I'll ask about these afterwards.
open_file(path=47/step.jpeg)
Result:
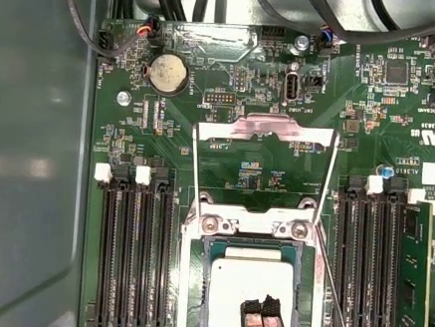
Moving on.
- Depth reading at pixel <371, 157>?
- About 20.8 cm.
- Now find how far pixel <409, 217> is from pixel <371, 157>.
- About 3.5 cm.
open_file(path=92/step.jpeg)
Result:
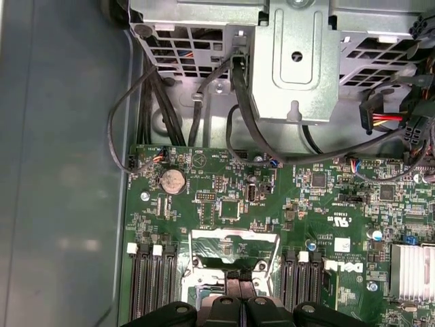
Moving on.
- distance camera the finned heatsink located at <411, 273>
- About 21.3 cm.
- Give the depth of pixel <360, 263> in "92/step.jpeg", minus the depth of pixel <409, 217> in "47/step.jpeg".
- 3.0 cm.
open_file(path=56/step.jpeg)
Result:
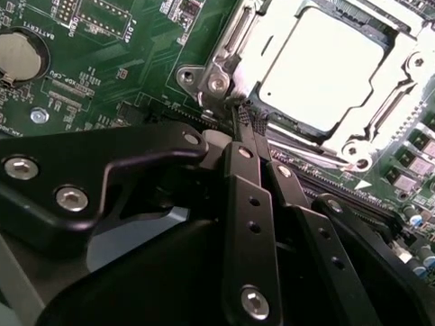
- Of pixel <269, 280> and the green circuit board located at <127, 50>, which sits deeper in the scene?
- The green circuit board located at <127, 50>.
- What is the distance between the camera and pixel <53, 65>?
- About 14.9 cm.
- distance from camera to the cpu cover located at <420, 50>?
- About 14.4 cm.
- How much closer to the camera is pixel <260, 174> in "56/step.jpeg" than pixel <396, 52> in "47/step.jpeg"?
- 9.3 cm.
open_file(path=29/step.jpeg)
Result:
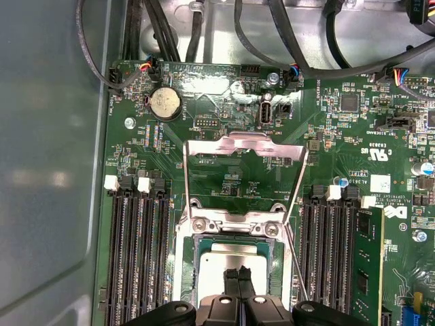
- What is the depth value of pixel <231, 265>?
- About 16.8 cm.
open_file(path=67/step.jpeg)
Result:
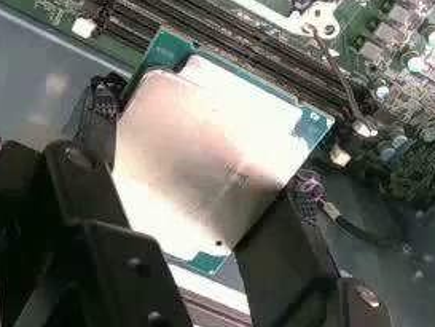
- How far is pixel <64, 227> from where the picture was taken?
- About 9.4 cm.
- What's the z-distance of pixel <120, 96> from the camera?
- About 15.5 cm.
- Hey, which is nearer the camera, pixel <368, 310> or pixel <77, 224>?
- Pixel <77, 224>.
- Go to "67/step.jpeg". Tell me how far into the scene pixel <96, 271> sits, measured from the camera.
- About 8.4 cm.
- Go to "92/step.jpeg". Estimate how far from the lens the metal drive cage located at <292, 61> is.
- About 14.9 cm.
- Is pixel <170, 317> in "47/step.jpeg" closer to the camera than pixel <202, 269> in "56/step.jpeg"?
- No.
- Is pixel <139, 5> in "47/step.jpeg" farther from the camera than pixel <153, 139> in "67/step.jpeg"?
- Yes.
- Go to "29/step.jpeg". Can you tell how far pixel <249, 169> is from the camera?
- About 17.9 cm.
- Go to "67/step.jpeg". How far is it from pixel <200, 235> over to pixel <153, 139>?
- About 2.8 cm.
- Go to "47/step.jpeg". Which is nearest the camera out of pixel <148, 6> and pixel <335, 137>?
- Pixel <335, 137>.
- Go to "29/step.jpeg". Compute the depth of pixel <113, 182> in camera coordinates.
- About 16.2 cm.
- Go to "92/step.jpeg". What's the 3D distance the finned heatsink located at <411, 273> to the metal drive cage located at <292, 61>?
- About 19.4 cm.
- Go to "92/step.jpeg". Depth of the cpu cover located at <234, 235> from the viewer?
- About 22.7 cm.
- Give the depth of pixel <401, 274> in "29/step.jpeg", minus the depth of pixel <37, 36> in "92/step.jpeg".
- 5.6 cm.
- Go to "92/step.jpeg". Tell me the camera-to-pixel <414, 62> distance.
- About 18.4 cm.
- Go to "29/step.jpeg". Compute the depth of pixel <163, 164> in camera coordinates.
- About 18.0 cm.
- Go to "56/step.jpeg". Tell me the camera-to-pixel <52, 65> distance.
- About 14.9 cm.
